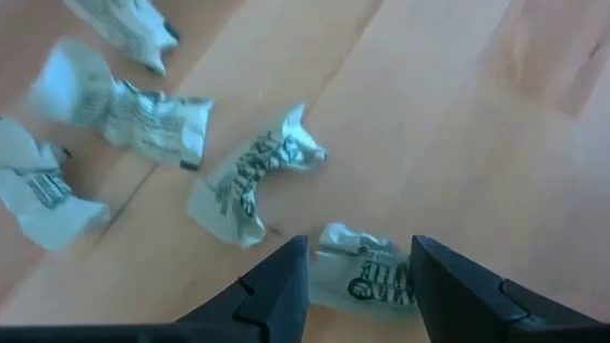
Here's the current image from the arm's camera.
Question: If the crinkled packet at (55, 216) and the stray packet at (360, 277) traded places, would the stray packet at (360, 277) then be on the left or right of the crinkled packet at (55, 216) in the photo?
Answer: left

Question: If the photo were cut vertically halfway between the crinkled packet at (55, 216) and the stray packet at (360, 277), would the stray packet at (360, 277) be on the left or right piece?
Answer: right

